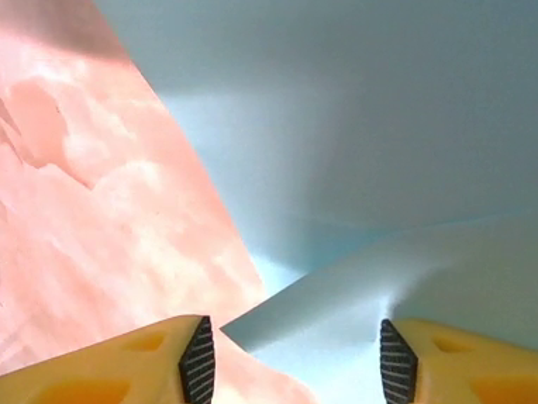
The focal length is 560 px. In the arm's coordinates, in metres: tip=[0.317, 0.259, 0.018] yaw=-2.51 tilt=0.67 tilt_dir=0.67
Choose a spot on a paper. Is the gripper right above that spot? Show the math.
Paper: pixel (411, 0)
Where the gripper would land: (329, 314)
Offset right in the image ≈ 0.010 m
Offset up in the image ≈ 0.057 m
Image right, in the arm's axes = (cos(yaw), sin(yaw)) = (cos(-2.51), sin(-2.51)) = (-0.807, -0.590)
Image up, in the arm's axes = (-sin(yaw), cos(yaw)) = (0.590, -0.807)
Move = offset right × image right + offset up × image up = 0.010 × (-0.807, -0.590) + 0.057 × (0.590, -0.807) = (0.026, -0.052) m
Goal = tip + move = (0.317, 0.259) + (0.026, -0.052) = (0.343, 0.207) m
Length of the move = √(0.026² + (-0.052)²) = 0.058 m
Lined up (within 0.02 m)? 0.058 ≥ 0.02, so no
